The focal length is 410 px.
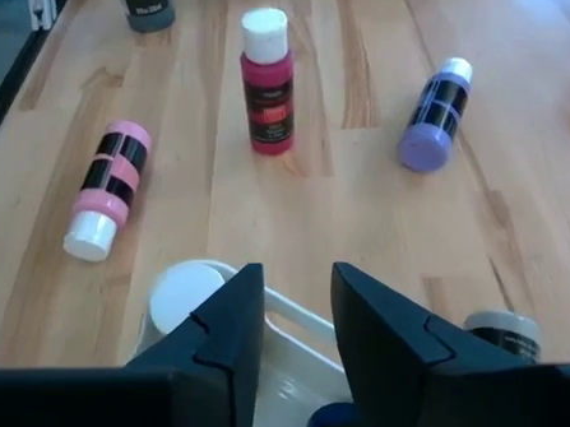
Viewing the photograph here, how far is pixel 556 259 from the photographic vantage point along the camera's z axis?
0.841ft

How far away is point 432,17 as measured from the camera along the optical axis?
0.412 meters

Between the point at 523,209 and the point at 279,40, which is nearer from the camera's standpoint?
the point at 279,40

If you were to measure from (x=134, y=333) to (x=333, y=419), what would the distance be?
120 millimetres

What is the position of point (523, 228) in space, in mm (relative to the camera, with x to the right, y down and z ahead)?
(151, 10, 269)

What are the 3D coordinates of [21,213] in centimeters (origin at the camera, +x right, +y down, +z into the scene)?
(-18.8, 0.0, 28.5)

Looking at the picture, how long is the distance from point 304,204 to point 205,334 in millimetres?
220

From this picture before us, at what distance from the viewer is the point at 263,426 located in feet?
0.663

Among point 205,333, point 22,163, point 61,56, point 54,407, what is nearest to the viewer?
point 54,407

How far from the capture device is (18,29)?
1.982 metres

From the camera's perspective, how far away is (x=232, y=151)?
0.315 meters

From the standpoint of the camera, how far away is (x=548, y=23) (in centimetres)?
39.9

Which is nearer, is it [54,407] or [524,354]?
[54,407]

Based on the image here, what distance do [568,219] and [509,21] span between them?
23.3 cm

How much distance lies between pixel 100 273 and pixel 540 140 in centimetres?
32.3

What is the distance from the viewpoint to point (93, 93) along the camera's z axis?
14.17 inches

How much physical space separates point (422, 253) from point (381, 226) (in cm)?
3.0

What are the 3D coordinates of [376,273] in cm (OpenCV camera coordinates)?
(5.5, 3.6, 25.3)

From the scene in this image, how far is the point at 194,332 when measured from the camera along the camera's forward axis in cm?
6.8

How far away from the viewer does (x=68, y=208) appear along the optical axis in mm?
287

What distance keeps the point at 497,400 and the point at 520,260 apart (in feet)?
0.799

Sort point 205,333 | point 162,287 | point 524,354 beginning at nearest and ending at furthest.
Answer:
1. point 205,333
2. point 162,287
3. point 524,354

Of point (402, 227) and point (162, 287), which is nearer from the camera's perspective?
point (162, 287)
